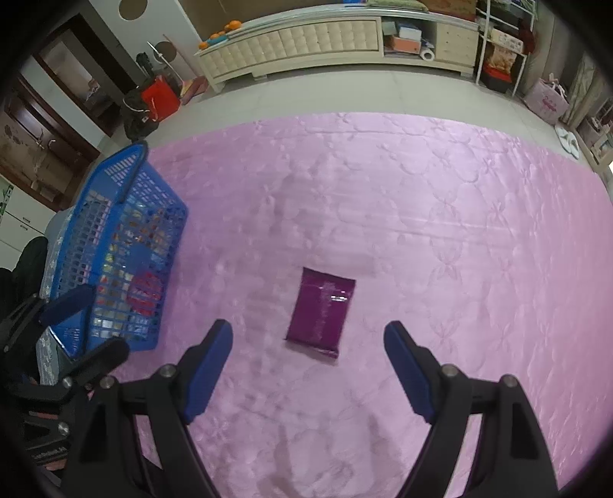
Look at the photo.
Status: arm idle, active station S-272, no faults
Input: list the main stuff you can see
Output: Purple packet, blue basket, pink covered surface, white cabinet, shelf rack, gripper fingers
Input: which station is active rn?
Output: The active station is S-272.
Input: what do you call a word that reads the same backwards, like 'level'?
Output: It's called a palindrome.
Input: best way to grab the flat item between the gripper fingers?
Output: Gently, by its two long edges
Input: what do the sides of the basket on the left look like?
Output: They're an open lattice with lots of small holes.
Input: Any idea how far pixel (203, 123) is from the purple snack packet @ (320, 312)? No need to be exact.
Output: Approx. 139 cm.
